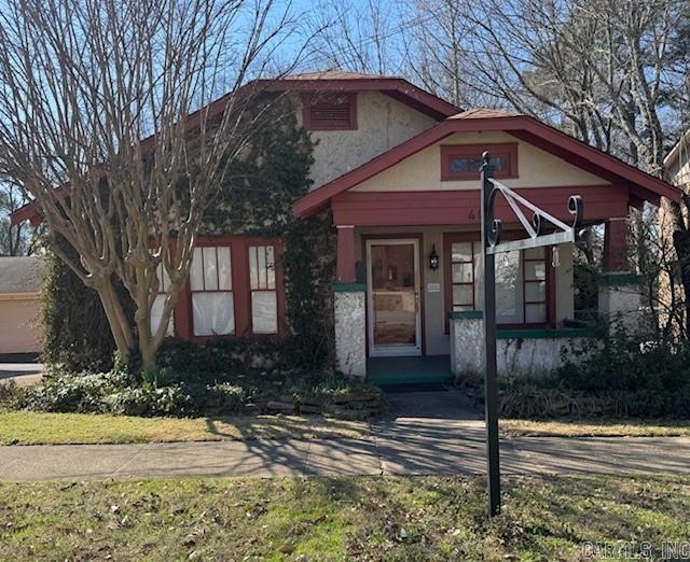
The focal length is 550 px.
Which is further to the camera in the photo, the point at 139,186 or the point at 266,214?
the point at 266,214

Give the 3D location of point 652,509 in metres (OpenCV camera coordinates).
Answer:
(2.31, 1.72, 4.17)

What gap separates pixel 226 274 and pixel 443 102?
17.0 feet

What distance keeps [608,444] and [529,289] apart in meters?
5.51

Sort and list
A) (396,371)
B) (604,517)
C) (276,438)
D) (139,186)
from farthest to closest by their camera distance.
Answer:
1. (396,371)
2. (139,186)
3. (276,438)
4. (604,517)

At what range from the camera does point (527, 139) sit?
9047 mm

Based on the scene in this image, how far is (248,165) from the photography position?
1045 centimetres

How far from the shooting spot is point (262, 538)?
12.5ft

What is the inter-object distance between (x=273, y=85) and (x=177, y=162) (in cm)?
243

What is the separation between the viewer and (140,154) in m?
8.20

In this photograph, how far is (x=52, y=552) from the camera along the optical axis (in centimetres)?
370

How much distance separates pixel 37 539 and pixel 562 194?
8433mm

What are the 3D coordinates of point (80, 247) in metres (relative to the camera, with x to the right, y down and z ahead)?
(-4.06, -0.52, 8.50)

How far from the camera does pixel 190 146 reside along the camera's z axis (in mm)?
9648

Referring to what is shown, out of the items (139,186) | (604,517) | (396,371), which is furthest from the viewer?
(396,371)

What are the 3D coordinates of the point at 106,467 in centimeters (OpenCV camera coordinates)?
(-234, 183, 543)

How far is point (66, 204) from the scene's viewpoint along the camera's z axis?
8.99 m

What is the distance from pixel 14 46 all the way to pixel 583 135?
40.5 ft

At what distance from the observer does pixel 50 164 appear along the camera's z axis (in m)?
8.29

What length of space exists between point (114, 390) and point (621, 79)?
1162 centimetres

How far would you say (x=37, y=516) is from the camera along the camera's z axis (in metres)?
4.27

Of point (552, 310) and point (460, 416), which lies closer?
point (460, 416)
